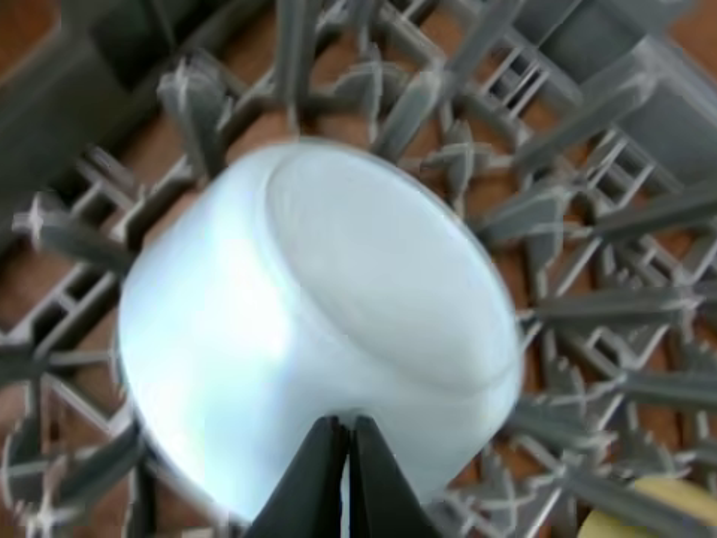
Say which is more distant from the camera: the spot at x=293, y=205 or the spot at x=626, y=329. Checking the spot at x=293, y=205 against the spot at x=626, y=329, the farther from the camera turns out to be the spot at x=626, y=329.
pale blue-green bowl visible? yes
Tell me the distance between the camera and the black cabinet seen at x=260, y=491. There isn't a black cabinet in this view.
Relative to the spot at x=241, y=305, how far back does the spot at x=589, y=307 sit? Seen from the camera, the spot at x=589, y=307 lies further off than the spot at x=241, y=305 by about 0.102 meters.
